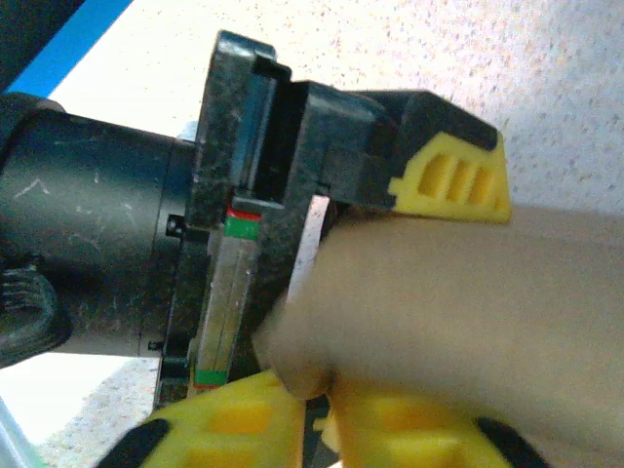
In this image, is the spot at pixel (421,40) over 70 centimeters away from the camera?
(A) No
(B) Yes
A
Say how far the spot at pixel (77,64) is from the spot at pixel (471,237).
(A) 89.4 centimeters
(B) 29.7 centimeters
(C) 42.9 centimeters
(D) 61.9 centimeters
C
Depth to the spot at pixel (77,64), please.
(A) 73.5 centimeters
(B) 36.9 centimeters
B
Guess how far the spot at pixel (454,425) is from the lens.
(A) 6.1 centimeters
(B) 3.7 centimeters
A
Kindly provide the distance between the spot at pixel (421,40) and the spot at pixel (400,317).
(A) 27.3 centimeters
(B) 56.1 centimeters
A
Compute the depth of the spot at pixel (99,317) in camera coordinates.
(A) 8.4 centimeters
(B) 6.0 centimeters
A
